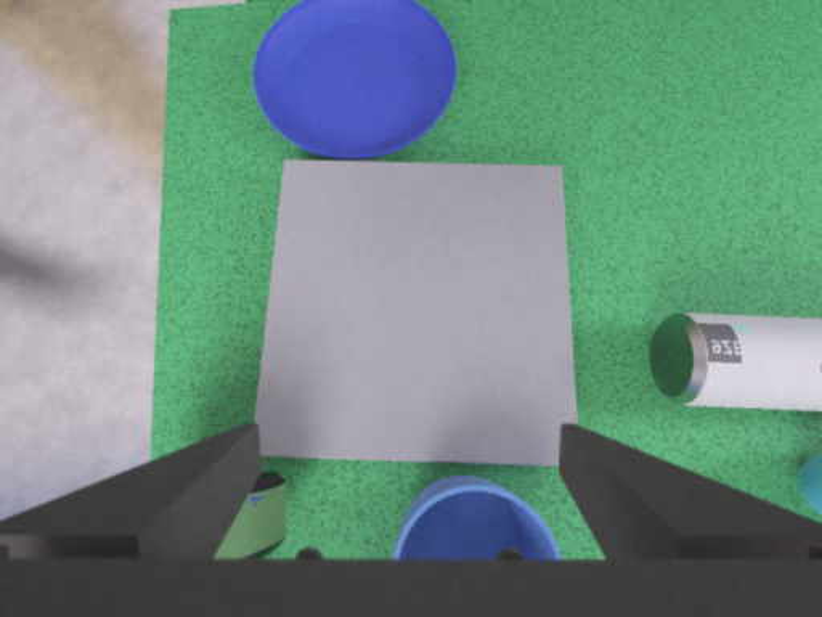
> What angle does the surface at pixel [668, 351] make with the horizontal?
90°
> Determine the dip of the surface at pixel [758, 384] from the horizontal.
37°
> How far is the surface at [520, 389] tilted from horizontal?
0°
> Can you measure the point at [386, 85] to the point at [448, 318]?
19.0 centimetres
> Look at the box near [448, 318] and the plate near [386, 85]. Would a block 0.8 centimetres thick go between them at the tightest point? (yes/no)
No
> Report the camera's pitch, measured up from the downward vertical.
14°
